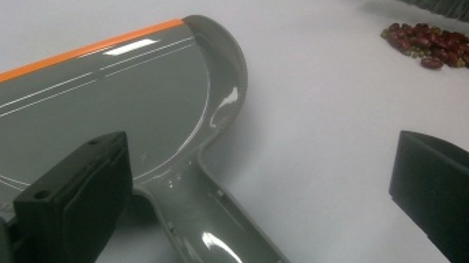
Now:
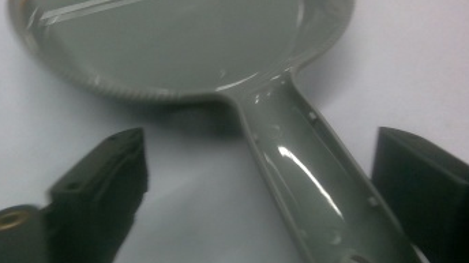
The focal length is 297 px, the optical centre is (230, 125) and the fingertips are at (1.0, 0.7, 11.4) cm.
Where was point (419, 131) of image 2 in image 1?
[320, 192]
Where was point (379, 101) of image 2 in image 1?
[286, 167]
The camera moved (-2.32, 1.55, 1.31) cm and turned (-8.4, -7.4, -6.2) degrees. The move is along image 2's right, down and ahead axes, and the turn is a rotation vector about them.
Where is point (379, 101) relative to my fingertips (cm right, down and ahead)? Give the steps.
In image 1: (286, 167)
Lens distortion: small
Corrected for the turn = (286, 167) rotated by (8.4, 7.4, 6.2) degrees = (323, 132)
Disparity in x = 323 - 379 = -56 px
Pixels from centre = 323 - 230 = 93 px
Depth = (focal length * move right - pixels from centre * move ahead) / disparity = (297 * (-2.32) - 93 * 1.31) / (-56) = (-689.04 - 121.83) / (-56) = -810.87 / (-56) = 14.5 cm
Right of the camera = (x - centre x) * depth / focal length = (379 - 230) * 14.5 / 297 = 7.3 cm
Down from the camera = (y - centre y) * depth / focal length = (101 - 125) * 14.5 / 297 = -1.2 cm
From the fingertips = (right, down, depth) - fingertips = (7.3, -1.2, 14.5) - (1.0, 0.7, 11.4) = (6.3, -1.9, 3.1) cm
Is that point where the fingertips would close? no
